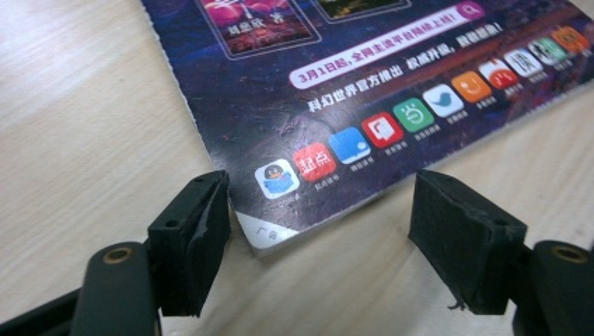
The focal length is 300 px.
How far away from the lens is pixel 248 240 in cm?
10.1

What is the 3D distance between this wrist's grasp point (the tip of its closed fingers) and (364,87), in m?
0.046

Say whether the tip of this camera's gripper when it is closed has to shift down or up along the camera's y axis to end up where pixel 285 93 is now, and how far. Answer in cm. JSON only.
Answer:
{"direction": "up", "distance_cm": 3.4}

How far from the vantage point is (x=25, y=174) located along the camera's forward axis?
0.112 meters

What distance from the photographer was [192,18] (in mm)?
138

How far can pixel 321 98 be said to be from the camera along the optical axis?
4.50 inches

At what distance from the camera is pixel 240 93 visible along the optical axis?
0.360ft

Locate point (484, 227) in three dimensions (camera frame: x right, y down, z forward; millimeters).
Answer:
(39, 12, 63)

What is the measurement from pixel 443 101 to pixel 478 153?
0.025m

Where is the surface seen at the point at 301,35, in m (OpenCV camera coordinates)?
(0.003, -0.059, 0.136)

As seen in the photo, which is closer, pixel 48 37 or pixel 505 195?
pixel 505 195

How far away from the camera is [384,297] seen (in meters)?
0.099

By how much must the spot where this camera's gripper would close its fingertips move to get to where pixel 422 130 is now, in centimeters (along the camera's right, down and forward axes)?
(3.7, -2.1, 0.2)

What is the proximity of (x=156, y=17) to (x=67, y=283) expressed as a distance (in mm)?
115

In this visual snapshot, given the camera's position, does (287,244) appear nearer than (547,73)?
Yes

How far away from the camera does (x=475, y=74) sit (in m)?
0.132

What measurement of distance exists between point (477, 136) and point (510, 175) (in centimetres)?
2.0

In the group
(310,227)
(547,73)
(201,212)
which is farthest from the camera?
(547,73)

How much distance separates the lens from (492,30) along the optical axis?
14.3 centimetres

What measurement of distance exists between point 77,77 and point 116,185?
5.7 centimetres

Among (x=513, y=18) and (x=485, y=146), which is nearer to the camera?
(x=485, y=146)

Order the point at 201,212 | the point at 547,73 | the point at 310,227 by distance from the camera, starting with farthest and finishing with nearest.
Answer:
the point at 547,73 > the point at 310,227 > the point at 201,212

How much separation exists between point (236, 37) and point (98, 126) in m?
0.069

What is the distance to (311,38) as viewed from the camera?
0.446 feet

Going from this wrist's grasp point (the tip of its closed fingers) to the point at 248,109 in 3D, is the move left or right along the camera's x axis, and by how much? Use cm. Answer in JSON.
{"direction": "left", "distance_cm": 2.7}

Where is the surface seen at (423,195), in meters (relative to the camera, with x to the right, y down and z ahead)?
(0.035, 0.008, 0.083)

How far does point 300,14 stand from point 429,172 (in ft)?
0.322
